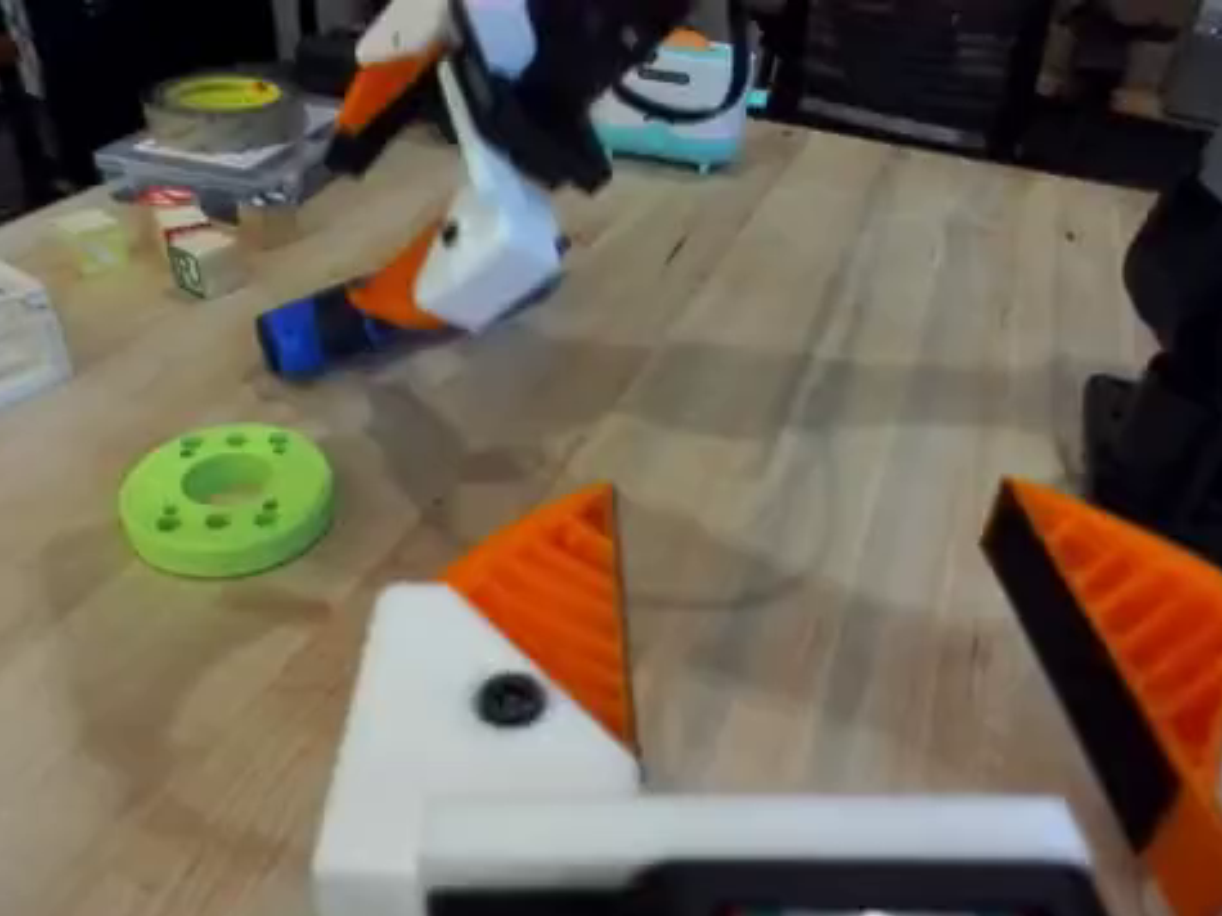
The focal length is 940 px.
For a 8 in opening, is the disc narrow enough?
yes
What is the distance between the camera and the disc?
approximately 16.6 in
